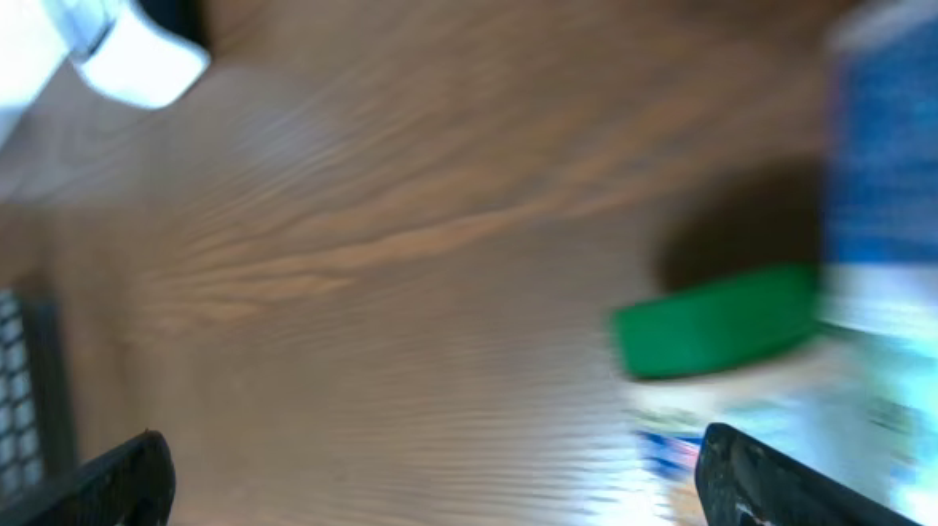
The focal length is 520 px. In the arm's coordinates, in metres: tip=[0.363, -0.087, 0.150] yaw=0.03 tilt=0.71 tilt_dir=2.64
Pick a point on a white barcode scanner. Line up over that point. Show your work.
White barcode scanner: at (134, 39)
Spot straight below the gripper: (612, 362)
Gap right in the picture ≈ -0.338 m
Gap up in the picture ≈ 0.184 m
Picture right, in the arm's axes = (cos(yaw), sin(yaw)) = (cos(0.03), sin(0.03)) = (1.000, 0.030)
Picture up, in the arm's axes = (-sin(yaw), cos(yaw)) = (-0.030, 1.000)
Move = gap right * picture right + gap up * picture up = -0.338 * (1.000, 0.030) + 0.184 * (-0.030, 1.000) = (-0.344, 0.174) m
Goal = tip + move = (0.363, -0.087) + (-0.344, 0.174) = (0.019, 0.087) m
Length of the move = sqrt((-0.344)^2 + 0.174^2) = 0.386 m
Lined up before the move (within 0.02 m)? 0.386 >= 0.02, so no
